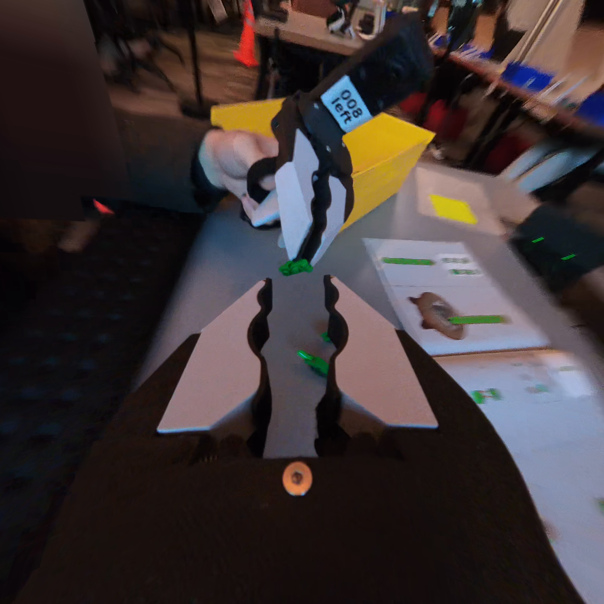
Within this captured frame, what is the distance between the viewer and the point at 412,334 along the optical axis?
0.276 meters

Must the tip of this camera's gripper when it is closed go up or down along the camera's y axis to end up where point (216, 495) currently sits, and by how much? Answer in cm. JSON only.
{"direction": "down", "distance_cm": 5.0}

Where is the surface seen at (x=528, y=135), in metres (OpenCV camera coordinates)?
(2.394, -1.763, 2.677)

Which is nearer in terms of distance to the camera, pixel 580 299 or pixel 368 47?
pixel 368 47

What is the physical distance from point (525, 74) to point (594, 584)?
117.27 inches

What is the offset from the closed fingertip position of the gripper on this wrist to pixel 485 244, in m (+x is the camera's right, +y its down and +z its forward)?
(0.313, -0.084, 0.275)

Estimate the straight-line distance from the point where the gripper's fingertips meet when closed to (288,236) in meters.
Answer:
0.028

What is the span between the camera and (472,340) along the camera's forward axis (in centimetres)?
28.5

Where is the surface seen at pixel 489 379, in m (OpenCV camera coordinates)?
(0.182, 0.075, 0.245)

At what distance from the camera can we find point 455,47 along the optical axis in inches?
110.87

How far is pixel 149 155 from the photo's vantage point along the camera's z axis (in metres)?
0.274

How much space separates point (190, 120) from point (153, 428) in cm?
33.7

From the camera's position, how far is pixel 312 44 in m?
1.176

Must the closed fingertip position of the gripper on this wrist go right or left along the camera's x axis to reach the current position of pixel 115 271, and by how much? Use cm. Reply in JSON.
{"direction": "left", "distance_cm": 17.3}

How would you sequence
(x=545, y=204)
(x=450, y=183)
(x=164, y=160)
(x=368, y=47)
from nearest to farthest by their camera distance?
(x=368, y=47) → (x=164, y=160) → (x=545, y=204) → (x=450, y=183)

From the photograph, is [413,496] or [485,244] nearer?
[413,496]

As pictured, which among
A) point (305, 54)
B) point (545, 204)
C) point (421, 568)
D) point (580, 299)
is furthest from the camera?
point (305, 54)

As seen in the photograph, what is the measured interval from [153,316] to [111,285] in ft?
0.158

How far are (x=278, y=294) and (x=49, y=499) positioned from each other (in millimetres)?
216

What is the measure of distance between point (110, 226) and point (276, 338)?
0.219 meters

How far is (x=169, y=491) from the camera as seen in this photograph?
0.048 meters

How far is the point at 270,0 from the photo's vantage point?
2.529 meters

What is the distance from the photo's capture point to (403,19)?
162mm

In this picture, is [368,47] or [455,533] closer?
[455,533]

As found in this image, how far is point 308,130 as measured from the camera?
194 mm

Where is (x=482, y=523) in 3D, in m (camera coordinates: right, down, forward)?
(0.031, 0.039, 0.044)

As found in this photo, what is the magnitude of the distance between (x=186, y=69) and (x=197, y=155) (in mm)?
4215
